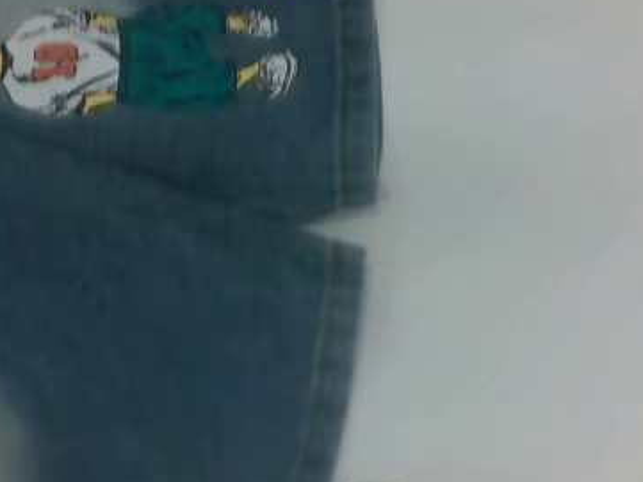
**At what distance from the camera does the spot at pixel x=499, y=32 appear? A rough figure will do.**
530mm

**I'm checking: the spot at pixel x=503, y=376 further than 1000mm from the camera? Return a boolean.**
false

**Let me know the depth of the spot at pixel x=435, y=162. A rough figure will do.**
504mm

